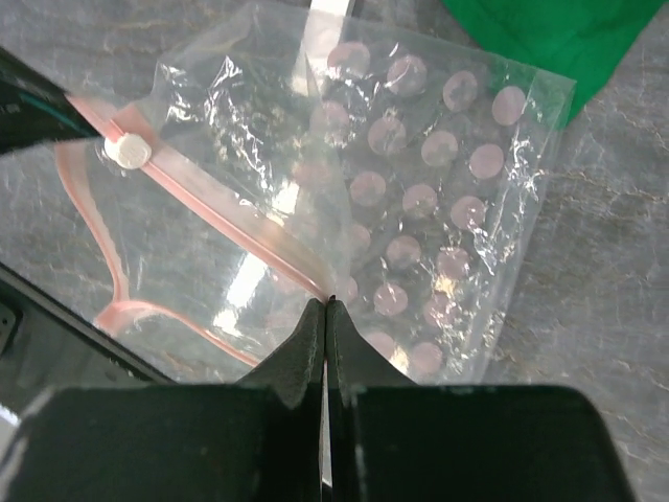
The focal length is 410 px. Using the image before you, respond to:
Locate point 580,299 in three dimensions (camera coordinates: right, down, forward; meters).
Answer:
(0.192, 0.037, 0.314)

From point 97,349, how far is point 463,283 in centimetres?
35.3

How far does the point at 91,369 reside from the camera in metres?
0.404

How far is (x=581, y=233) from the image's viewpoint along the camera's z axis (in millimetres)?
310

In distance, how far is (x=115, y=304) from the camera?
0.392 m

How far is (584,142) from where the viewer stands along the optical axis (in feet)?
0.997

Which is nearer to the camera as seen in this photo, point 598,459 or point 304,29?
point 598,459

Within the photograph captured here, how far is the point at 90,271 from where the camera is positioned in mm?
396

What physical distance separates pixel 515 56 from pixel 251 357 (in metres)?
0.323

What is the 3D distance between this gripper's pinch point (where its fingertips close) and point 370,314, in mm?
190

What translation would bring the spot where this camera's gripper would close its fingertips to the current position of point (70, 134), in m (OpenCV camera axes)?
(-0.143, -0.086, 0.075)

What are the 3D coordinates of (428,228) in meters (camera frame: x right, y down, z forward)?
(0.075, -0.018, 0.320)

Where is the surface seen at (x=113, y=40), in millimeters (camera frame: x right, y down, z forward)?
(-201, -194, 370)

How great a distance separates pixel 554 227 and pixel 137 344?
15.10 inches

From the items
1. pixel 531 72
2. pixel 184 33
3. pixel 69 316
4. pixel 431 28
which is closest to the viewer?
pixel 531 72

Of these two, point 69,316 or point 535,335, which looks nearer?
point 535,335

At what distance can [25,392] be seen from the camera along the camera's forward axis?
42.0 cm

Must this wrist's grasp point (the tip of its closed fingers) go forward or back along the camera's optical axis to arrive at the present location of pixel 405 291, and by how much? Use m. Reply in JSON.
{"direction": "forward", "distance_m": 0.179}

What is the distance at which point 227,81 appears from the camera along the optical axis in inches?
13.75

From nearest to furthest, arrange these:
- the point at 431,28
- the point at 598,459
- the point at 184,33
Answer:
1. the point at 598,459
2. the point at 431,28
3. the point at 184,33

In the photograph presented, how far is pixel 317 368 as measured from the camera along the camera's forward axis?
0.087 m

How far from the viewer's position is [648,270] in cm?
30.3

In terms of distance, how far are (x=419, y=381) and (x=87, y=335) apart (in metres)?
0.324

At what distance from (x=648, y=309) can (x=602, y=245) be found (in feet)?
0.193

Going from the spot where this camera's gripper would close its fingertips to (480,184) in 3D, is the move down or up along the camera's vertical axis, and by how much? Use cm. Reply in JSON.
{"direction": "up", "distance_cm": 7.3}

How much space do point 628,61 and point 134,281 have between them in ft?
1.465

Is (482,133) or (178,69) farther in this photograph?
(178,69)
